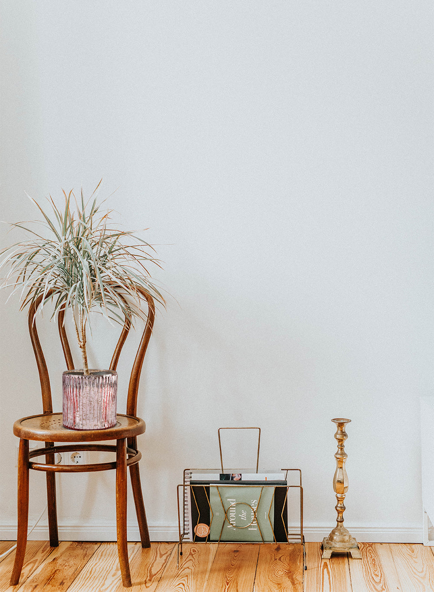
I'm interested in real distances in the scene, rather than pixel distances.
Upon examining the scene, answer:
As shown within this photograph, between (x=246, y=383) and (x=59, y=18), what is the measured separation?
1.52m

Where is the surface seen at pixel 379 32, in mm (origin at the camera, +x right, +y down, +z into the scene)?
(580, -943, 1914)

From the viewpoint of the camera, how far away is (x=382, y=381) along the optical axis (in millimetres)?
1925

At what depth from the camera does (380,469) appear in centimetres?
192

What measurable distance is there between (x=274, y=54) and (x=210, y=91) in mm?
264

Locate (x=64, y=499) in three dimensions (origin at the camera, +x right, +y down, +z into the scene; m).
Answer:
(-0.57, 0.75, 1.99)

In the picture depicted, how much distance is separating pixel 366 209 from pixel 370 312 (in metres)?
0.37

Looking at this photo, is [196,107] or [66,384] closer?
[66,384]

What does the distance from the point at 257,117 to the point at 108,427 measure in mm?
1192

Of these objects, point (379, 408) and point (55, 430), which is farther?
point (379, 408)

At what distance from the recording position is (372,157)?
6.29ft

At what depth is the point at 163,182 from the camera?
6.46 feet

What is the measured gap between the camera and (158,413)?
1972mm

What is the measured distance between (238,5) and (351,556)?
197 cm

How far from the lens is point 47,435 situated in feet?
5.06

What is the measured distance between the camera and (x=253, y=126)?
194 centimetres

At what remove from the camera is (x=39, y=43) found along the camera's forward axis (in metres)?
1.99

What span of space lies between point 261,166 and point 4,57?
3.44 feet

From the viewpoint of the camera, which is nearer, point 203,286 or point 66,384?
point 66,384

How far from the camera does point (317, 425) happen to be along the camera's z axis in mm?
1940

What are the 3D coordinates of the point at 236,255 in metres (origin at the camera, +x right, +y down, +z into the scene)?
(0.07, -0.15, 1.96)
